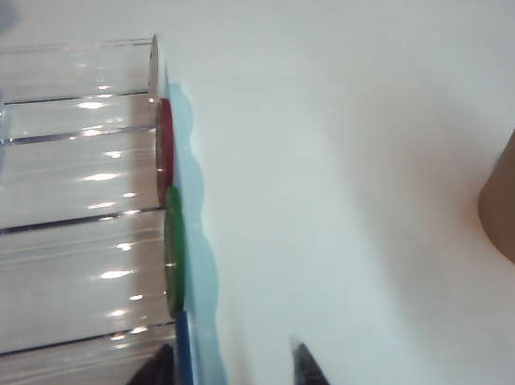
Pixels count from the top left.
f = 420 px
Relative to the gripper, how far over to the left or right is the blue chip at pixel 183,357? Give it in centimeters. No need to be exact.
left 1 cm

